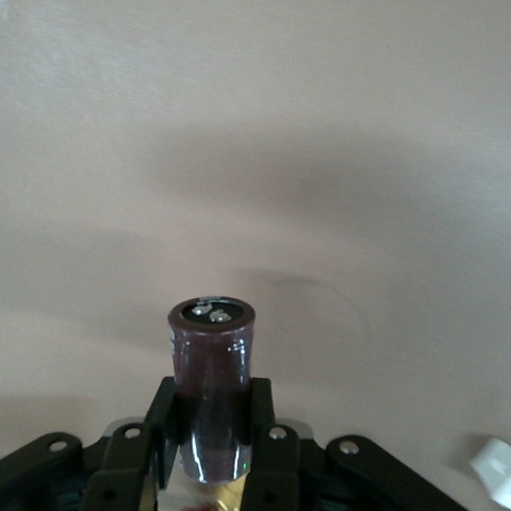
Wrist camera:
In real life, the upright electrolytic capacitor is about 6.6 centimetres long.
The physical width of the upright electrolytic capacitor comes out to 2.4 centimetres.
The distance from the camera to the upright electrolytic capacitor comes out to 13.5 centimetres.
